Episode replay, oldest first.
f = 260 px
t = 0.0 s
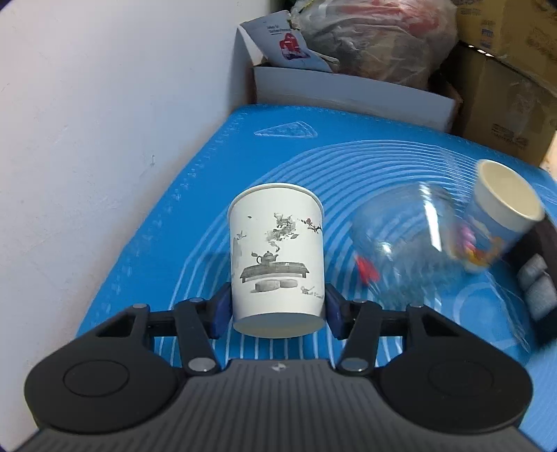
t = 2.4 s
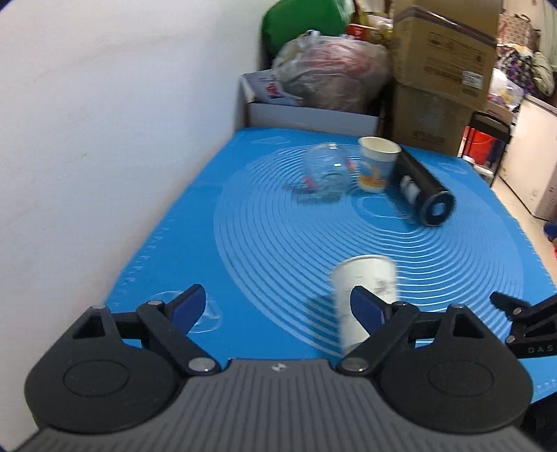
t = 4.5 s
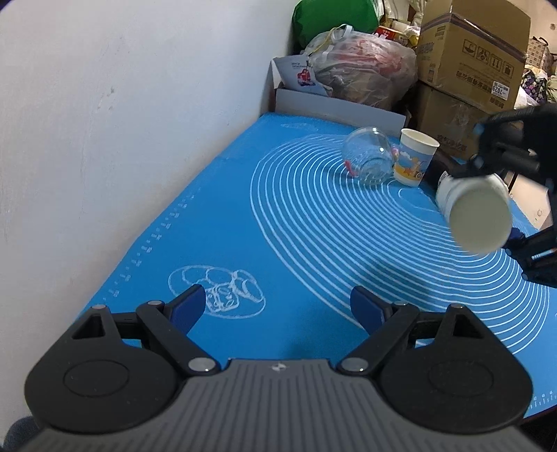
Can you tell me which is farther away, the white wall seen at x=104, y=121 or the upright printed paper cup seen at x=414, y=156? upright printed paper cup
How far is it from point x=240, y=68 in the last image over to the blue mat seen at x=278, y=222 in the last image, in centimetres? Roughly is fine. 34
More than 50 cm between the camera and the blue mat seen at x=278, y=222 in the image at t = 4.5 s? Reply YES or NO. NO
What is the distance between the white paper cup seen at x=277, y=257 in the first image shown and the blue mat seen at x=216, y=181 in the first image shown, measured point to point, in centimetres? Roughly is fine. 18
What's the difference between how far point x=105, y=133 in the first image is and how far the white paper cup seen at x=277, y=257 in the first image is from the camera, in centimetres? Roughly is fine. 5
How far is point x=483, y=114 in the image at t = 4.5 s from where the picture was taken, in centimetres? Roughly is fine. 53
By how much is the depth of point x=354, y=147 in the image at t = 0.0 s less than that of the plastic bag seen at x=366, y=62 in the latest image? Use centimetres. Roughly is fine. 27
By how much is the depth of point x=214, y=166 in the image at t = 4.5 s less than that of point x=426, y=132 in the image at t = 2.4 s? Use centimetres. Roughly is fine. 28
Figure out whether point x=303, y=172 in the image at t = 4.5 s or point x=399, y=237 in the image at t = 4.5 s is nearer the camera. point x=399, y=237 in the image at t = 4.5 s
